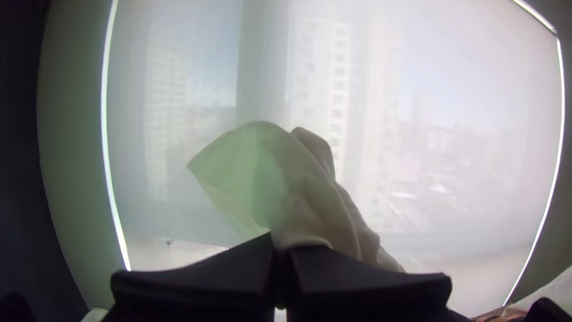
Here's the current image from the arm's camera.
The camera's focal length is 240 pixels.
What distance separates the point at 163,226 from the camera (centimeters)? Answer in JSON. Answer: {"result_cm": 73.6}
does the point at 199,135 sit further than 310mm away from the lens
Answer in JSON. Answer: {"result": true}
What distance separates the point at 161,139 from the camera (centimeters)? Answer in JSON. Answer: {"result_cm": 68.1}
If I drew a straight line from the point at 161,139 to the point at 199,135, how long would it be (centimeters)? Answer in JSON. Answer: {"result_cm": 13.1}
